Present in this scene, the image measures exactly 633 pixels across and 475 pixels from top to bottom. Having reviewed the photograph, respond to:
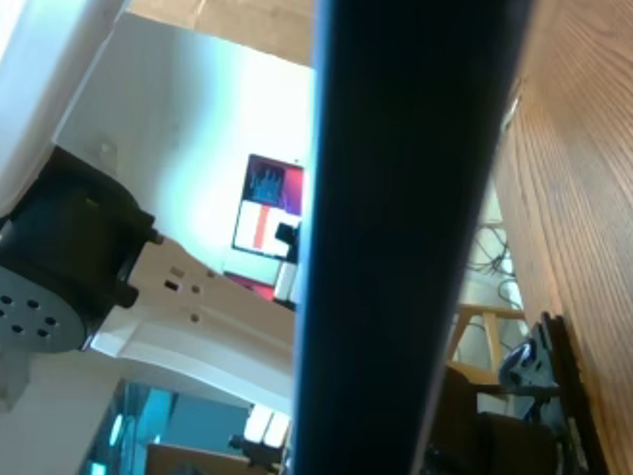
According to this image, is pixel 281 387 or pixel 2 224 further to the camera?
pixel 281 387

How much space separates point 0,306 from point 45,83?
0.423 ft

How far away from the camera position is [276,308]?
1.306 feet

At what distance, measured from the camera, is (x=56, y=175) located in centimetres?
35.3

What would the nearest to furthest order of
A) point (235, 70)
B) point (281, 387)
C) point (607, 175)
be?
point (281, 387) → point (607, 175) → point (235, 70)

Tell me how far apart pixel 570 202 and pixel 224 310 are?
0.39 metres

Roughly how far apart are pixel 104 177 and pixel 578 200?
43.0 cm

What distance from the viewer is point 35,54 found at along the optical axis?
0.831 feet

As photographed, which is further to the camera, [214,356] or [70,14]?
[214,356]

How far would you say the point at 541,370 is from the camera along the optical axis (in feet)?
1.68

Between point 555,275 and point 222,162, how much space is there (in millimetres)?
3915

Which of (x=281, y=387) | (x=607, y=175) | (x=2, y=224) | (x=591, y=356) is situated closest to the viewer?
(x=2, y=224)

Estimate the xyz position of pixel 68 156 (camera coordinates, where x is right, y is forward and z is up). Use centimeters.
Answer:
(-13.8, 36.1, 4.5)

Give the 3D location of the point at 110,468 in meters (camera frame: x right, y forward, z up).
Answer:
(-1.609, 4.937, -1.819)

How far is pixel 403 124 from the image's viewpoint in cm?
4.1

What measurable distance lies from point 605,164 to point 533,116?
0.24m

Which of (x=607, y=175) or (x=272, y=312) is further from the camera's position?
(x=607, y=175)

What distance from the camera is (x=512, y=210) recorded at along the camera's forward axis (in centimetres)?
75.9

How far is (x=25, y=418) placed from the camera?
16.092 feet

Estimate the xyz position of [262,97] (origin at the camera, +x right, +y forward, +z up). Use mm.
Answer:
(-340, 4138, 909)

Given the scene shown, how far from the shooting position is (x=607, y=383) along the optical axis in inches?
17.73

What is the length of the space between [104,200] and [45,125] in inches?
3.37

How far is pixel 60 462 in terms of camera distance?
15.851 feet
